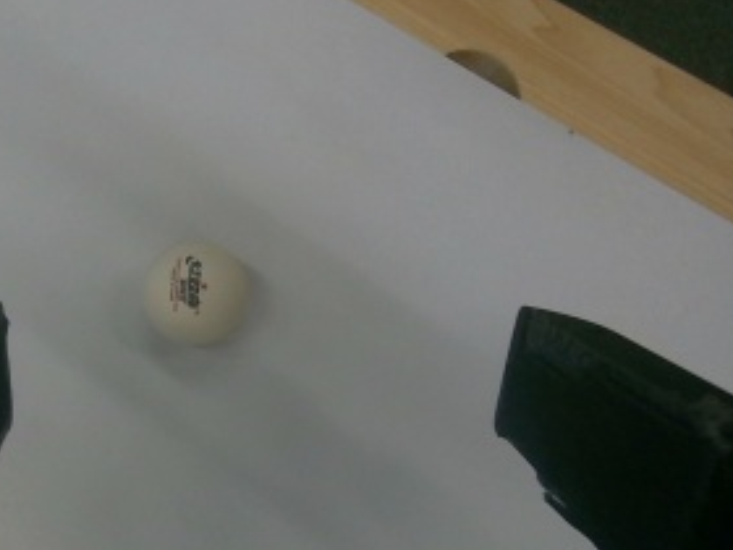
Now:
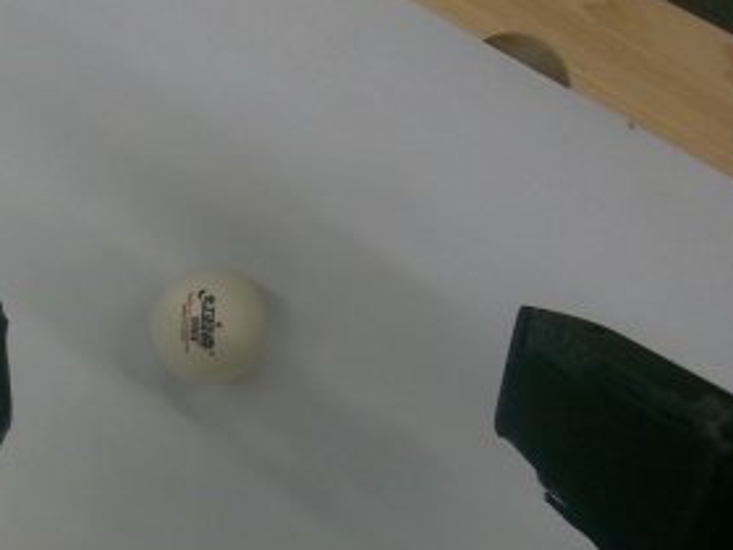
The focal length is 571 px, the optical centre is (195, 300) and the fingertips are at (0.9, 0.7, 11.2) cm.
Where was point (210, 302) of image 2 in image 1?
[197, 267]
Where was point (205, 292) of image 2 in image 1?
[192, 258]
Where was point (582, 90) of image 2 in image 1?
[530, 101]
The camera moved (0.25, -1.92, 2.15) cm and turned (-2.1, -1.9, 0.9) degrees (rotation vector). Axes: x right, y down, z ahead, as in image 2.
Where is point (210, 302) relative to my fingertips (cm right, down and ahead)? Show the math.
Same point in image 1: (197, 267)
Lens distortion: small
With the camera's turn undone = (197, 267) rotated by (2.1, 1.9, -0.9) degrees = (215, 246)
Shift in y = 246 − 302 = -56 px
Pixels from centre = 246 − 300 = -54 px
Depth = (focal length × move down − pixels from centre × move ahead) ÷ shift = (571 × (-1.92) − (-54) × 2.15) ÷ (-56) = (-1096.32 − (-116.1)) ÷ (-56) = -980.22 ÷ (-56) = 17.5 cm
Right of the camera = (x − centre x) × depth ÷ focal length = (210 − 195) × 17.5 ÷ 571 = 0.5 cm
Down from the camera = (y − centre y) × depth ÷ focal length = (302 − 300) × 17.5 ÷ 571 = 0.1 cm
From the fingertips = (right, down, depth) − fingertips = (0.5, 0.1, 17.5) − (0.9, 0.7, 11.2) = (-0.4, -0.6, 6.3) cm
Between the fingers? no
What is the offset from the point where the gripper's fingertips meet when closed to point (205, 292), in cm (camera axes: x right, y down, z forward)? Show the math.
Same point in image 1: (192, 258)
Lens distortion: small
With the camera's turn undone = (192, 258) rotated by (2.1, 1.9, -0.9) degrees = (210, 237)
Shift in y = 237 − 292 = -55 px
Pixels from centre = 237 − 300 = -63 px
Depth = (focal length × move down − pixels from centre × move ahead) ÷ shift = (571 × (-1.92) − (-63) × 2.15) ÷ (-55) = (-1096.32 − (-135.45)) ÷ (-55) = -960.87 ÷ (-55) = 17.5 cm
Right of the camera = (x − centre x) × depth ÷ focal length = (205 − 195) × 17.5 ÷ 571 = 0.3 cm
Down from the camera = (y − centre y) × depth ÷ focal length = (292 − 300) × 17.5 ÷ 571 = -0.2 cm
From the fingertips = (right, down, depth) − fingertips = (0.3, -0.2, 17.5) − (0.9, 0.7, 11.2) = (-0.6, -0.9, 6.3) cm
Between the fingers? no
